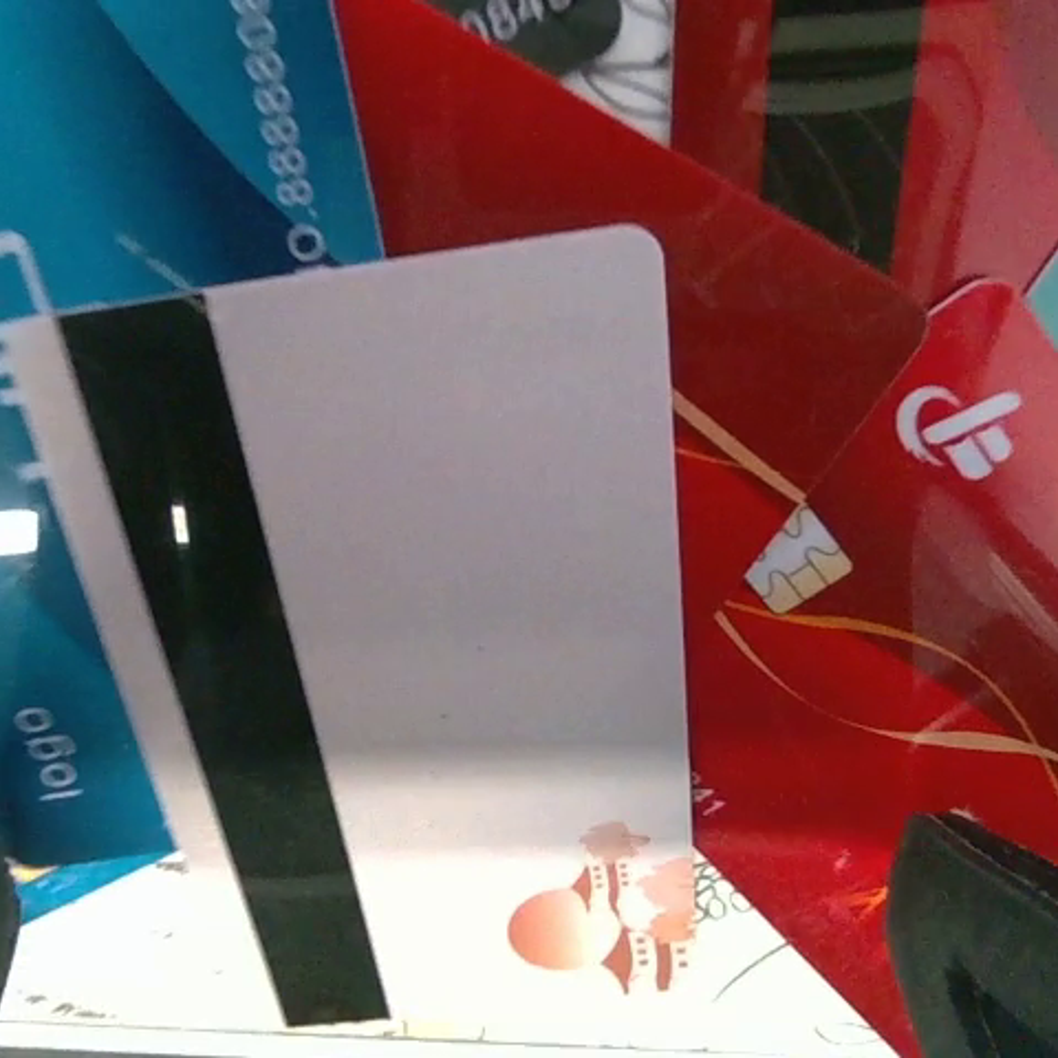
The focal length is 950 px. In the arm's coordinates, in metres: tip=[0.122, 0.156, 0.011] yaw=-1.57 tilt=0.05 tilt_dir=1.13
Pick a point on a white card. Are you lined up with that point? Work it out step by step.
White card: pixel (428, 598)
Going straight down, the gripper lands at: (463, 829)
Error right in the image ≈ -0.003 m
Error up in the image ≈ 0.029 m
Image right, in the arm's axes = (cos(yaw), sin(yaw)) = (cos(-1.57), sin(-1.57)) = (0.001, -1.000)
Image up, in the arm's axes = (-sin(yaw), cos(yaw)) = (1.000, 0.001)
Move = error right * image right + error up * image up = -0.003 * (0.001, -1.000) + 0.029 * (1.000, 0.001) = (0.029, 0.003) m
Goal = tip + move = (0.122, 0.156) + (0.029, 0.003) = (0.151, 0.159) m
Length of the move = sqrt(0.029^2 + 0.003^2) = 0.029 m
Lined up (within 0.02 m)? 0.029 >= 0.02, so no
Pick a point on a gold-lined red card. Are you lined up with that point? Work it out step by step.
Gold-lined red card: pixel (937, 664)
Going straight down, the gripper lands at: (463, 829)
Error right in the image ≈ 0.046 m
Error up in the image ≈ 0.021 m
Image right, in the arm's axes = (cos(yaw), sin(yaw)) = (cos(-1.57), sin(-1.57)) = (0.001, -1.000)
Image up, in the arm's axes = (-sin(yaw), cos(yaw)) = (1.000, 0.001)
Move = error right * image right + error up * image up = 0.046 * (0.001, -1.000) + 0.021 * (1.000, 0.001) = (0.021, -0.046) m
Goal = tip + move = (0.122, 0.156) + (0.021, -0.046) = (0.143, 0.110) m
Length of the move = sqrt(0.021^2 + (-0.046)^2) = 0.051 m
Lined up (within 0.02 m)? 0.051 >= 0.02, so no
